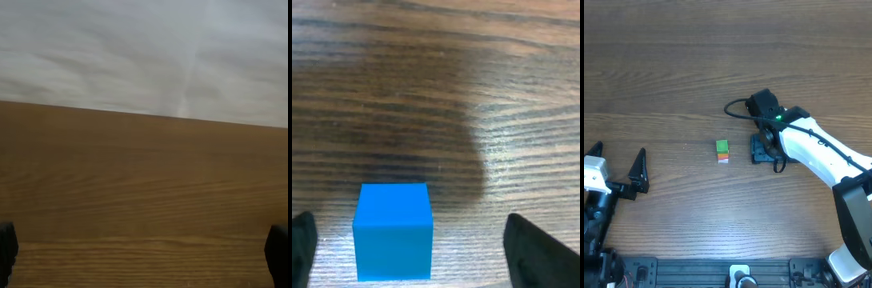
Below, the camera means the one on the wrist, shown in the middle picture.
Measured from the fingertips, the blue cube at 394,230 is 18 millimeters away.
